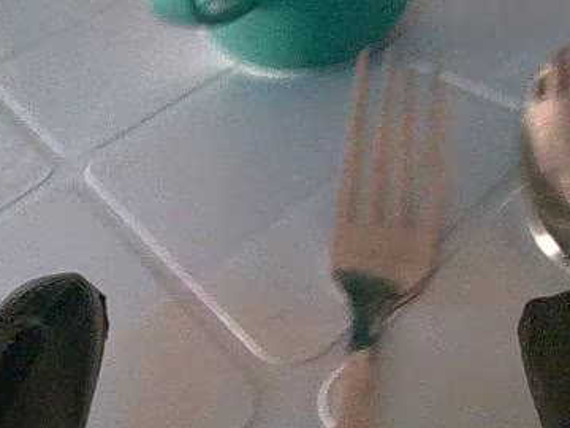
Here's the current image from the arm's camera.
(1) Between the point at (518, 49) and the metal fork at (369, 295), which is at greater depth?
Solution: point at (518, 49)
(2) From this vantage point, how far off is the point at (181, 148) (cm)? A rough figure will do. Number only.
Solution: 19
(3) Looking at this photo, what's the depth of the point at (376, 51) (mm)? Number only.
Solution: 218
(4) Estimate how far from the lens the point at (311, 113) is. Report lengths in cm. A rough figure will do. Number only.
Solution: 19
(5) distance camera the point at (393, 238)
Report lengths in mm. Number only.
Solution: 147
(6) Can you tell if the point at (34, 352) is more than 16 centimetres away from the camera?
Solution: No.
